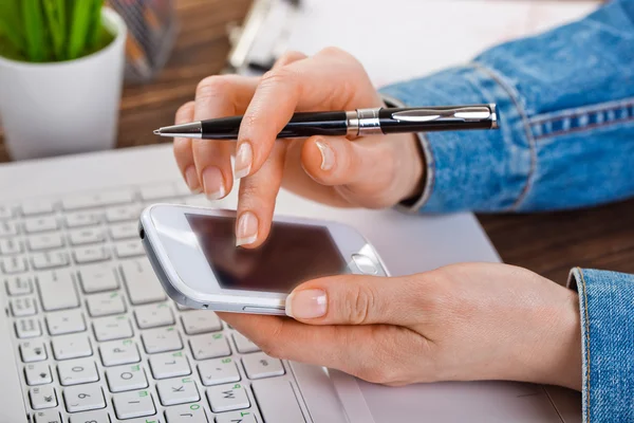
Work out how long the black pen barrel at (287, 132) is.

6.0 centimeters end to end.

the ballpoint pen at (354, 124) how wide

0.9 centimeters

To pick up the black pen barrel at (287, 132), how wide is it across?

My estimate is 1.0 centimeters.

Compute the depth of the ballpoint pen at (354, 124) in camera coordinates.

50.9 centimeters or so.

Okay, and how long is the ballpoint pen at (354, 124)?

13.8 centimeters.

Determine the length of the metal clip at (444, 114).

Estimated 4.1 centimeters.

